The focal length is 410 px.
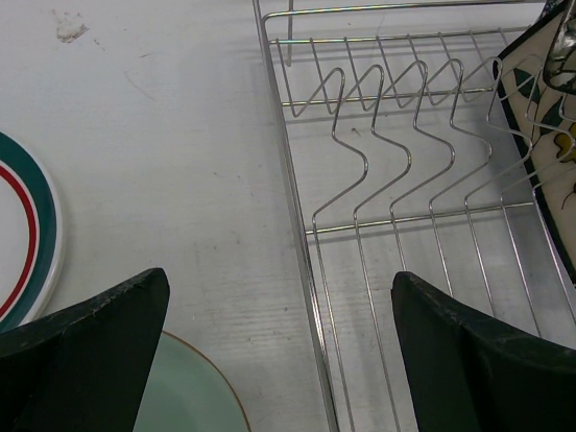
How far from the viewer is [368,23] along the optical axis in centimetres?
40.0

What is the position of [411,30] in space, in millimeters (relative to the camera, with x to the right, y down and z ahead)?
(120, -179, 401)

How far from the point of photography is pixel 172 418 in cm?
26.2

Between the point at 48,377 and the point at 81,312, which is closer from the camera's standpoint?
the point at 48,377

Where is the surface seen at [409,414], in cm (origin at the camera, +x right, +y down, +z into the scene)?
(8.7, 14.2, 28.4)

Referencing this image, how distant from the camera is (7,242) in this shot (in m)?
0.289

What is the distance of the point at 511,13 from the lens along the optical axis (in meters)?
0.422

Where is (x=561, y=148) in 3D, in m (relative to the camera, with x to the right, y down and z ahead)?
(0.210, -0.051, 0.310)

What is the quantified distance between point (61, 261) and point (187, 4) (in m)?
0.261

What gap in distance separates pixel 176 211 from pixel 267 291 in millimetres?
95

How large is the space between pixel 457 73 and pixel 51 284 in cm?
38.2

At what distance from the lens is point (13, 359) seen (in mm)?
70

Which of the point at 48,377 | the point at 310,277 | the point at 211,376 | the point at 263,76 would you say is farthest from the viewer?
the point at 263,76

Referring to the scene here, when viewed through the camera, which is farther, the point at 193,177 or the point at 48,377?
the point at 193,177

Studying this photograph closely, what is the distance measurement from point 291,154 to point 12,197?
8.36 inches

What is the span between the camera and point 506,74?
13.90 inches

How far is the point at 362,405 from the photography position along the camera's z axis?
284 mm

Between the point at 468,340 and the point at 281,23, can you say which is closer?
the point at 468,340

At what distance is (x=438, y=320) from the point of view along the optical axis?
0.099 meters

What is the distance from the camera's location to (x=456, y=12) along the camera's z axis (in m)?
0.414

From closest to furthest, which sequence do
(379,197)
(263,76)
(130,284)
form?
(130,284) < (379,197) < (263,76)

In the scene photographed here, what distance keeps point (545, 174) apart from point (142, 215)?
31.7 centimetres

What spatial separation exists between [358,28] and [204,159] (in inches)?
7.83
